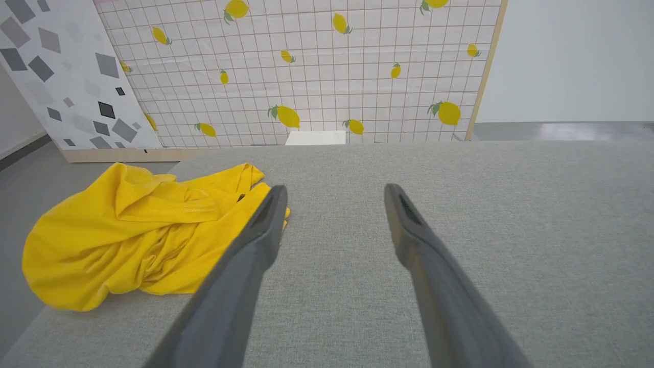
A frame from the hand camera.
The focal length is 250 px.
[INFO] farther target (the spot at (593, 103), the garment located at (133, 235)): The spot at (593, 103).
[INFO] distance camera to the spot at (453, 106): 87.7 centimetres.
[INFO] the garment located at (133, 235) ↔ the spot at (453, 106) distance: 95.5 centimetres.
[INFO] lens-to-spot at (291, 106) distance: 91.8 centimetres.
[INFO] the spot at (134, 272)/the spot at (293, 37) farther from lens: The spot at (293, 37).
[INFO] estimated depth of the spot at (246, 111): 93.9 centimetres.
